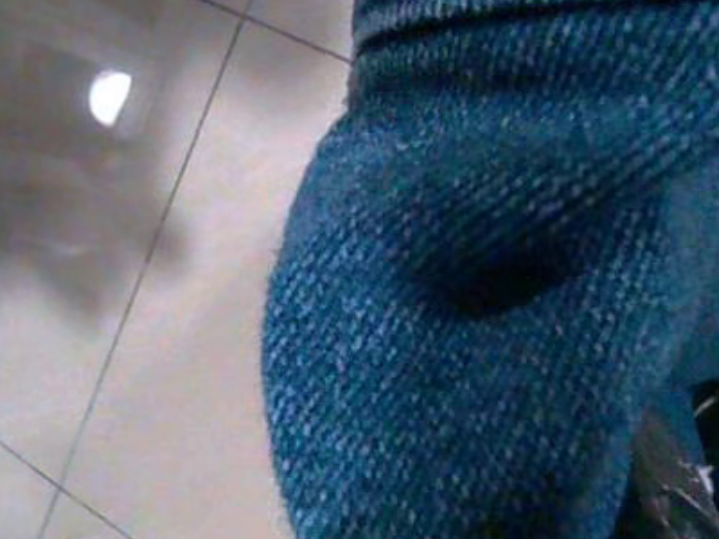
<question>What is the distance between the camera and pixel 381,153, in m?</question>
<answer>0.065</answer>
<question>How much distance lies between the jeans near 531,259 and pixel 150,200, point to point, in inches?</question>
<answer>33.2</answer>
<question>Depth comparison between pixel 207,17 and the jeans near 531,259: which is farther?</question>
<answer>pixel 207,17</answer>
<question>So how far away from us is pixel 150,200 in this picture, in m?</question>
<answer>0.858</answer>
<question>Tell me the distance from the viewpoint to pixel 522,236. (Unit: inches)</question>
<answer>2.2</answer>
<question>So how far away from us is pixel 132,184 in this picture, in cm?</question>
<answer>86.8</answer>
